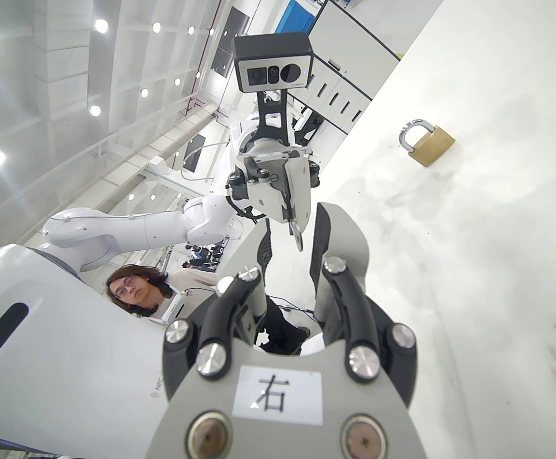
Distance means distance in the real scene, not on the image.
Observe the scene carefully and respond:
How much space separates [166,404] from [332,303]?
388 millimetres

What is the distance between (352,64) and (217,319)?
2.08 metres

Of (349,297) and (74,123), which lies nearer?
(349,297)

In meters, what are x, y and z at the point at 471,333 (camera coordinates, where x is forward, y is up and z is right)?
(0.154, -0.092, 0.151)

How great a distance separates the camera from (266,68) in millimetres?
171

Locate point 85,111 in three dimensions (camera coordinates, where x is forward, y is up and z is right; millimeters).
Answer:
(3006, 1650, -3023)

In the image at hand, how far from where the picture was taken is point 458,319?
16.7 cm

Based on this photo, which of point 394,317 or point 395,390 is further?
point 394,317

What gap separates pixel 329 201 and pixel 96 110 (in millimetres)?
4434

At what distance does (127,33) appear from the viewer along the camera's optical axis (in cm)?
295.1

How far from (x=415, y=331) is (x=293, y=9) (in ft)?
7.09

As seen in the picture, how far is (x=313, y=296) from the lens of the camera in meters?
0.39

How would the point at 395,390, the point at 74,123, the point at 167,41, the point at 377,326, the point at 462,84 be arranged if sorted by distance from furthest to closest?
the point at 167,41, the point at 74,123, the point at 462,84, the point at 377,326, the point at 395,390

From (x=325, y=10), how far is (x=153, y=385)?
214.8cm

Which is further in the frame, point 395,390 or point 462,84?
point 462,84

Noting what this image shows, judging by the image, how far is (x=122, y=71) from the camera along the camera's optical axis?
128.34 inches

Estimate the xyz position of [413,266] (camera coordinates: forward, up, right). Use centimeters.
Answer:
(22.8, -5.4, 14.8)

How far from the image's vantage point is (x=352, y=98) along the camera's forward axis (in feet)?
5.81

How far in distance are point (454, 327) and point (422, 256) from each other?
0.08 metres

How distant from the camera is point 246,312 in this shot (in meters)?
0.08

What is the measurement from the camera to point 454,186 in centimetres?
21.9

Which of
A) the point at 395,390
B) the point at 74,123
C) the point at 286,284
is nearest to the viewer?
the point at 395,390

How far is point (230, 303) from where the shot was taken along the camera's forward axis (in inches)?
2.95
